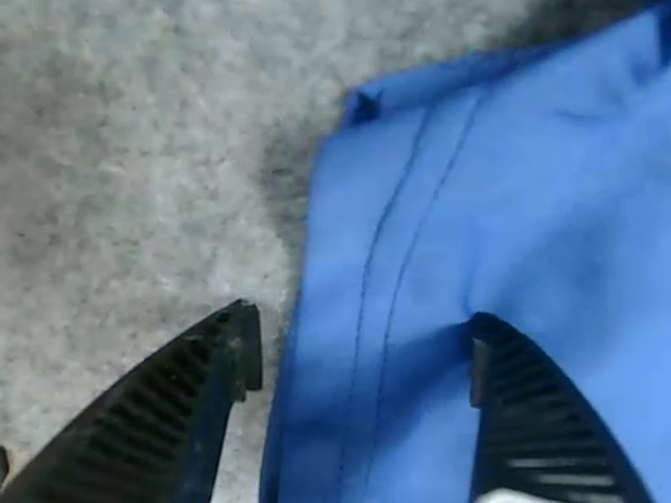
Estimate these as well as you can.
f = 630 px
Using depth, how far is point (517, 169) from point (348, 414)? Use a full sentence.
As the crow flies, point (517, 169) to point (348, 414) is 59 millimeters.
How far are point (183, 454) and point (42, 425) from each other? Use a full sentence.
The real-world distance between point (183, 454) and point (42, 425) is approximately 74 millimeters.
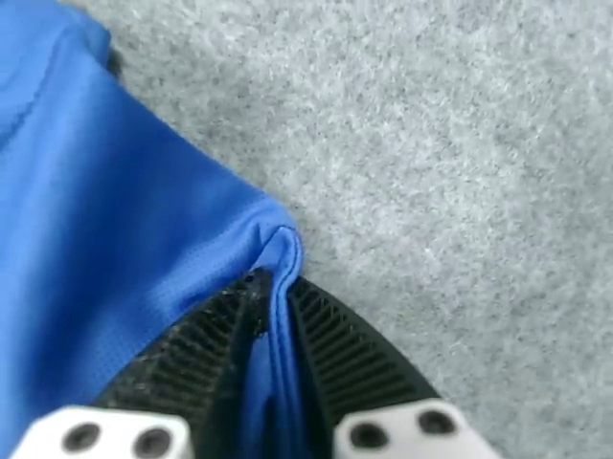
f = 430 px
Using depth, how far is point (412, 412) from point (329, 15)? Use a full sentence.
As the crow flies, point (412, 412) to point (329, 15) is 118 millimeters.
How far are point (434, 72) and point (72, 435) from each other? Use a full sentence.
The real-world distance between point (434, 72) and point (72, 435) is approximately 137 millimeters.
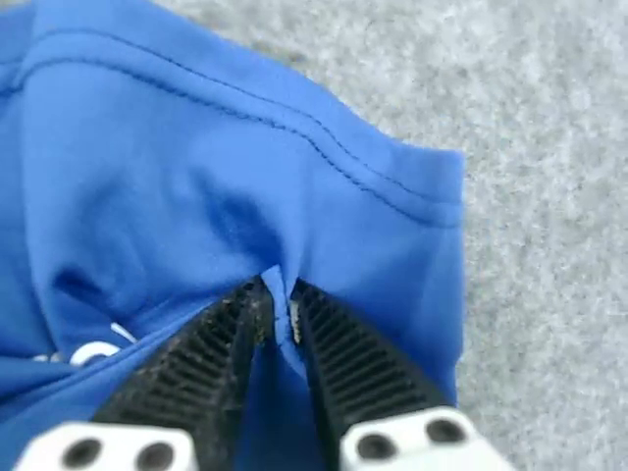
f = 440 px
Using depth, how far is point (612, 307) from point (213, 443)? Use a full sentence.
As the crow flies, point (612, 307) to point (213, 443) is 144 millimeters.
How far are point (444, 164) and point (141, 441) from each other? Use a full sentence.
The real-world distance between point (444, 164) and point (141, 441) is approximately 105 millimeters.
